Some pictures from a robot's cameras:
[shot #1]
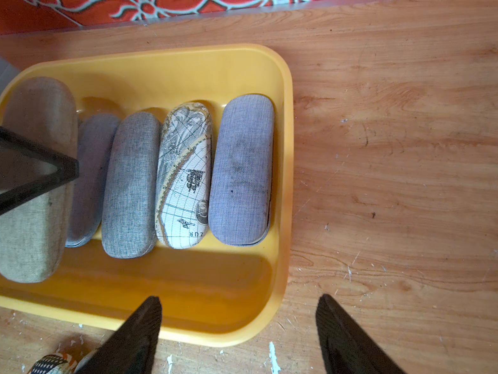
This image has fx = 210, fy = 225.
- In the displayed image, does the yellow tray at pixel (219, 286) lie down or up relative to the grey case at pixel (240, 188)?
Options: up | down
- down
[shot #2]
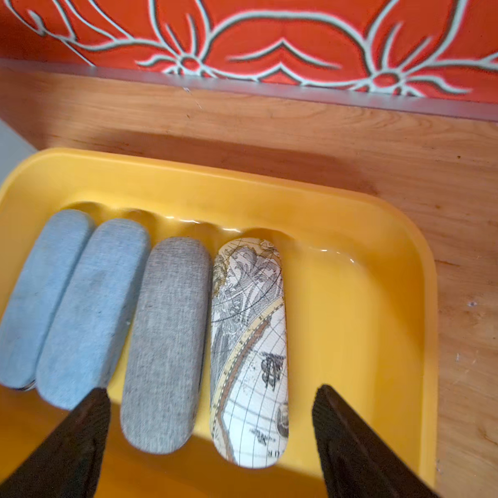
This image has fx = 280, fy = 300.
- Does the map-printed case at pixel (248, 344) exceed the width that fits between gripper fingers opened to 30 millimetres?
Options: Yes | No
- Yes
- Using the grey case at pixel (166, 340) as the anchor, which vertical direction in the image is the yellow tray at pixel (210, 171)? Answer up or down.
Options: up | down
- up
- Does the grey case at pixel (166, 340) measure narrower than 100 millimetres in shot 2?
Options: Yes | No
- Yes
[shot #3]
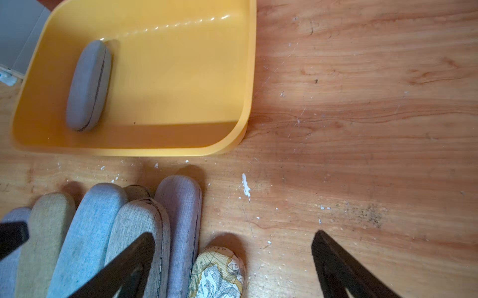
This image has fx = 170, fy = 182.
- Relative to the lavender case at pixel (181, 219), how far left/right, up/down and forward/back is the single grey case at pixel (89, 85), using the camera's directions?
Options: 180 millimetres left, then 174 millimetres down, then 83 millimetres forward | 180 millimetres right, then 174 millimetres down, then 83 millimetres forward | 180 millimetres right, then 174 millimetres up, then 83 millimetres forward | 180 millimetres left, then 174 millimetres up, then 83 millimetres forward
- 180 millimetres left, then 174 millimetres up, then 83 millimetres forward
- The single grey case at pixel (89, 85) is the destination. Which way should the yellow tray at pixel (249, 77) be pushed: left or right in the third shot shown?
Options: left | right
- left
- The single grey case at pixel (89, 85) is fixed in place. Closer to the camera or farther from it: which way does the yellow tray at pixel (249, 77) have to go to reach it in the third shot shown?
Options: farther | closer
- farther
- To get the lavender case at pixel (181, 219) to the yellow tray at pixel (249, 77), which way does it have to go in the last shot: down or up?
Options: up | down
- up
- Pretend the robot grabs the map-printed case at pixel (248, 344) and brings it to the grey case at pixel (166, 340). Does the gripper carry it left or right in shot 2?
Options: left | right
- left
